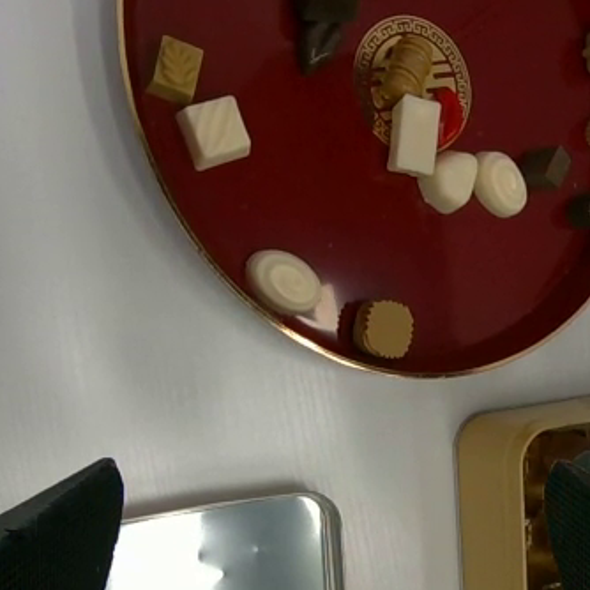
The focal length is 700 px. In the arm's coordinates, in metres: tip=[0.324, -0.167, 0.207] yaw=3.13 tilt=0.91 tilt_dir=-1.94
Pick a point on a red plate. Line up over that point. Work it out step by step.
Red plate: pixel (490, 283)
Where the gripper would land: (167, 414)
Offset right in the image ≈ 0.177 m
Offset up in the image ≈ 0.068 m
Image right, in the arm's axes = (cos(yaw), sin(yaw)) = (cos(3.13), sin(3.13)) = (-1.000, 0.012)
Image up, in the arm's axes = (-sin(yaw), cos(yaw)) = (-0.012, -1.000)
Move = offset right * image right + offset up * image up = 0.177 * (-1.000, 0.012) + 0.068 * (-0.012, -1.000) = (-0.178, -0.066) m
Goal = tip + move = (0.324, -0.167) + (-0.178, -0.066) = (0.146, -0.233) m
Length of the move = sqrt((-0.178)^2 + (-0.066)^2) = 0.190 m
Lined up to begin with (within 0.02 m)? 0.190 >= 0.02, so no
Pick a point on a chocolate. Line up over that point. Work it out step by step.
Chocolate: pixel (544, 166)
Where the gripper would land: (167, 414)
Offset right in the image ≈ 0.197 m
Offset up in the image ≈ 0.130 m
Image right, in the arm's axes = (cos(yaw), sin(yaw)) = (cos(3.13), sin(3.13)) = (-1.000, 0.012)
Image up, in the arm's axes = (-sin(yaw), cos(yaw)) = (-0.012, -1.000)
Move = offset right * image right + offset up * image up = 0.197 * (-1.000, 0.012) + 0.130 * (-0.012, -1.000) = (-0.199, -0.128) m
Goal = tip + move = (0.324, -0.167) + (-0.199, -0.128) = (0.125, -0.295) m
Length of the move = sqrt((-0.199)^2 + (-0.128)^2) = 0.237 m
Lined up to begin with (within 0.02 m)? 0.237 >= 0.02, so no
